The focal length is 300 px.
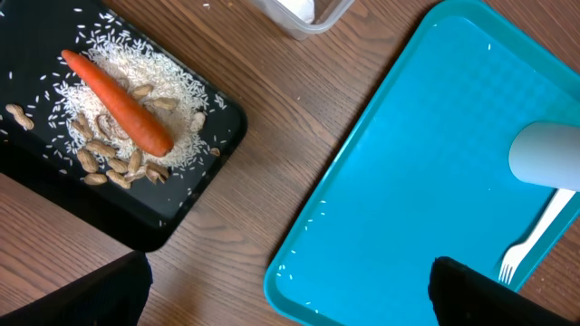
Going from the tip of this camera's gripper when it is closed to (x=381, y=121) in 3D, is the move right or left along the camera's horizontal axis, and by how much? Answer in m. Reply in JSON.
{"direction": "right", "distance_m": 0.101}

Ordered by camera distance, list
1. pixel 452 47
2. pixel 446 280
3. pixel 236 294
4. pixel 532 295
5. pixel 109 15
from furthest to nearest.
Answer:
pixel 532 295
pixel 236 294
pixel 452 47
pixel 109 15
pixel 446 280

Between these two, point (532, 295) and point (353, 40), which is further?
point (532, 295)

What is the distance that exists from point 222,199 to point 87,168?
5.69 inches

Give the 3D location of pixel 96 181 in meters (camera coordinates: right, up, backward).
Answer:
(-0.209, -0.019, -0.312)

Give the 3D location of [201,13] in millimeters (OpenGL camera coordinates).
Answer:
(-90, 151, -293)

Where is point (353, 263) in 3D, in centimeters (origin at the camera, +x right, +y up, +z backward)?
(7.7, -12.4, -36.4)

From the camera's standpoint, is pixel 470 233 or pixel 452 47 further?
pixel 470 233

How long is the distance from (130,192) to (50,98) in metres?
0.122

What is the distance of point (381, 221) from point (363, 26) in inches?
8.72

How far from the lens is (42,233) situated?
1.075ft

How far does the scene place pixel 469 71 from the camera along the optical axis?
32.6 centimetres

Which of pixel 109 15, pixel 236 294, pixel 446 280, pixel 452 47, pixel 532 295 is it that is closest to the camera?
pixel 446 280

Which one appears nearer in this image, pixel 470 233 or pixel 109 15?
pixel 109 15

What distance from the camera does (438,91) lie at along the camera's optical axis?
0.328m

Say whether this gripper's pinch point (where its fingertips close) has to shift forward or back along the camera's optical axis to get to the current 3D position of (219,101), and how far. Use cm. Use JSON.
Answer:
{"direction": "forward", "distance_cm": 21.4}

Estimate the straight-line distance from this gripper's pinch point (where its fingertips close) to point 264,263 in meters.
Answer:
0.279

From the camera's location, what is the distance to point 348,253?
360 mm

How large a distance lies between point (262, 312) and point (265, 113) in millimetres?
250

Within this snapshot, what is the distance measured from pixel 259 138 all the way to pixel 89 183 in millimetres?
190

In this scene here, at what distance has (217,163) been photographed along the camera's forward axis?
0.323 metres

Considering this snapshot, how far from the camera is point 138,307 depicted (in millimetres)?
89

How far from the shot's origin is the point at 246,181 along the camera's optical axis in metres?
0.334

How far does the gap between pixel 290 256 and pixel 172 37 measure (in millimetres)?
274

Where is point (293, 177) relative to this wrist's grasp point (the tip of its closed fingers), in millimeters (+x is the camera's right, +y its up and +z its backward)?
(3, 18, -243)

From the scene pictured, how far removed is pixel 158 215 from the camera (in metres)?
0.332

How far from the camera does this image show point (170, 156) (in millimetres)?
315
